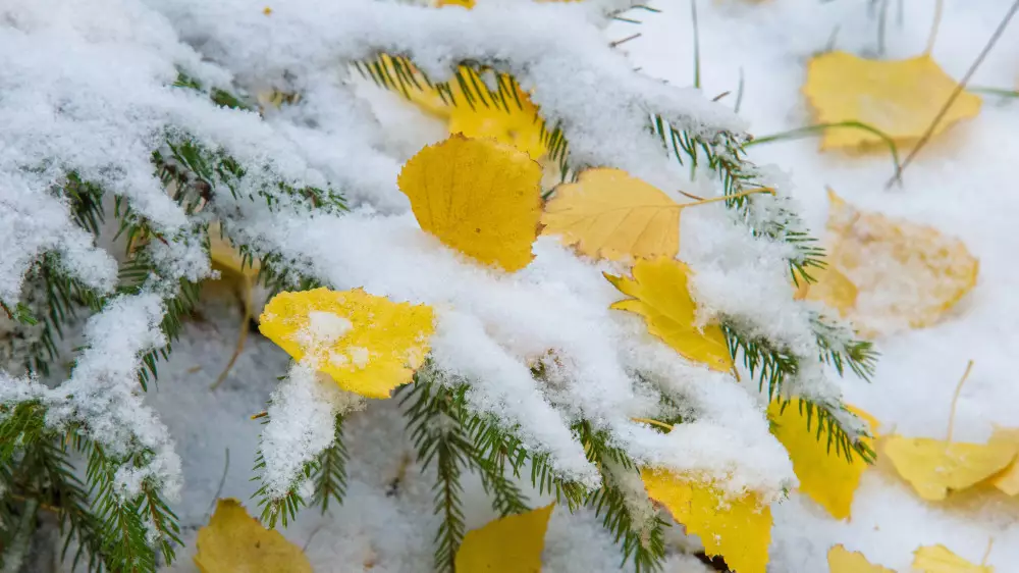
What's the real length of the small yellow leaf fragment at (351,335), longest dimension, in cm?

4.2 cm.

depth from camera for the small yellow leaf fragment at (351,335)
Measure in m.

0.223 m.

